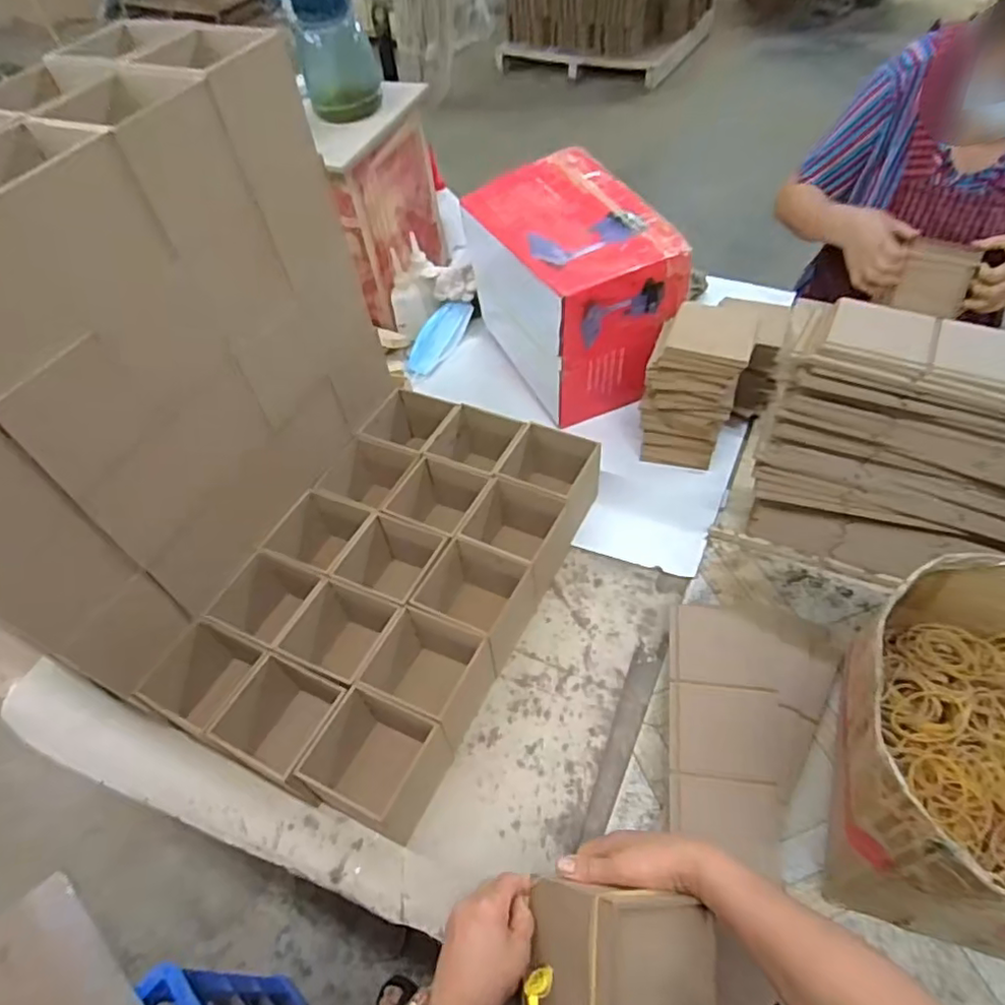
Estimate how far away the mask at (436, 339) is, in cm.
116.5
